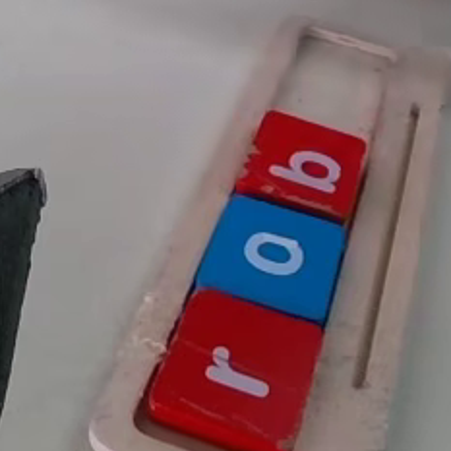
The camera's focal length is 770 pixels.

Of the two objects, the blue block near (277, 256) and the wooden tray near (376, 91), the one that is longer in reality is the wooden tray.
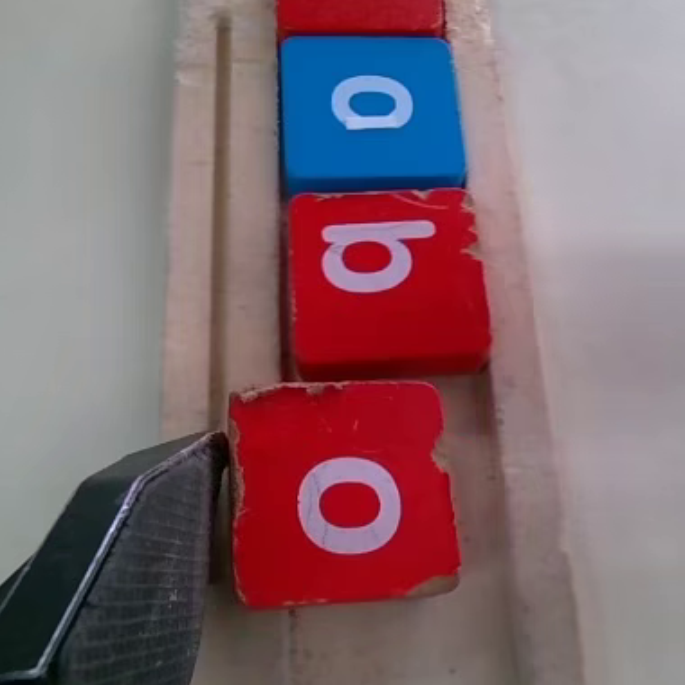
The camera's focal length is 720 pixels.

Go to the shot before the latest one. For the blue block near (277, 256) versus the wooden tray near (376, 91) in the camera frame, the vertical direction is down.
